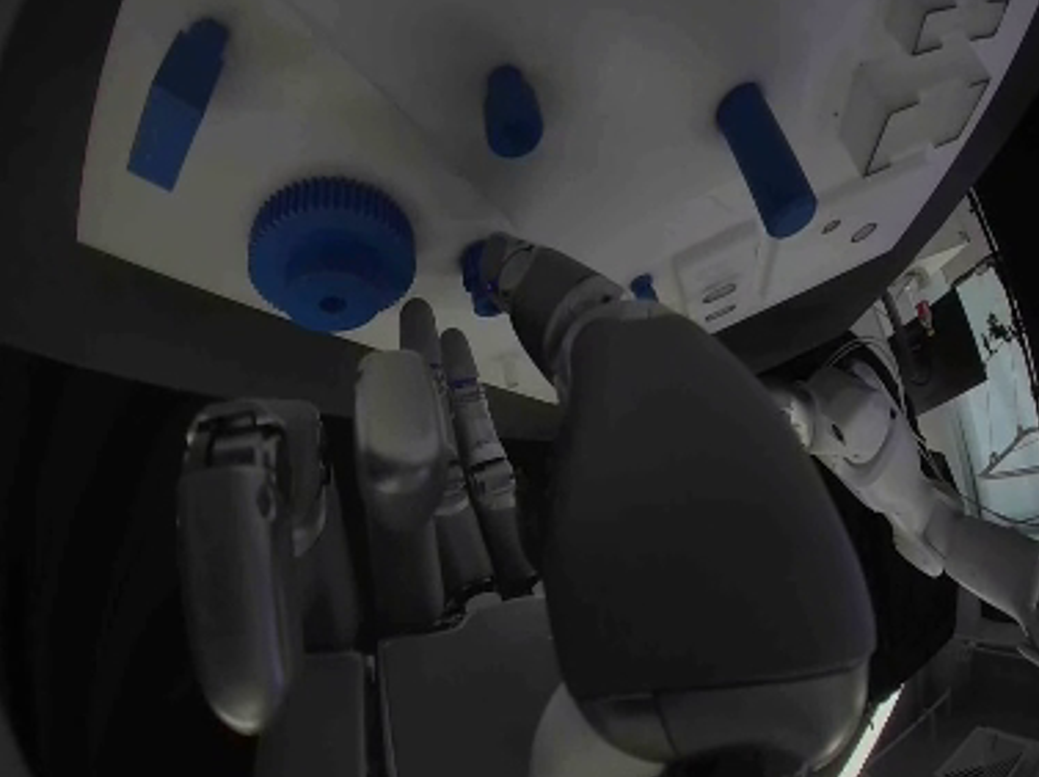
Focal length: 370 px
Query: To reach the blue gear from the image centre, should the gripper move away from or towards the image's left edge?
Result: towards
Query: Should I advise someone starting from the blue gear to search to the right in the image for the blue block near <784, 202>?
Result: yes
